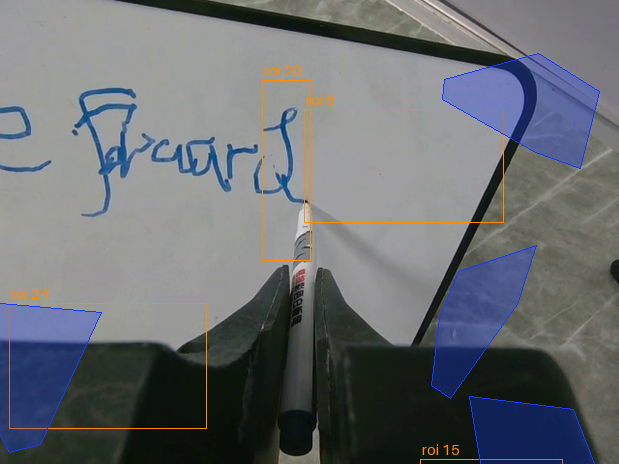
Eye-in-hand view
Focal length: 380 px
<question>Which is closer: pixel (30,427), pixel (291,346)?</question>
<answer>pixel (30,427)</answer>
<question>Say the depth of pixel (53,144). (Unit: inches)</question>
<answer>~8 inches</answer>
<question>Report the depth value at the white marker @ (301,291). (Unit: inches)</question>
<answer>~5 inches</answer>
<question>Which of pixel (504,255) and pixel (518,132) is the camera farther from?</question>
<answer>pixel (504,255)</answer>
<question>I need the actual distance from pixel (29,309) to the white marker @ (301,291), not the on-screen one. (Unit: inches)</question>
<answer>~8 inches</answer>
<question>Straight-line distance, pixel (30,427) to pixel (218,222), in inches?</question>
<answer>~8 inches</answer>
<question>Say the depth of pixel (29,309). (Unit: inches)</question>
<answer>~10 inches</answer>
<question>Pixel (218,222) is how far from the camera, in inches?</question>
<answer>~9 inches</answer>
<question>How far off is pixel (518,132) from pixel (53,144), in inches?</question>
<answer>~10 inches</answer>
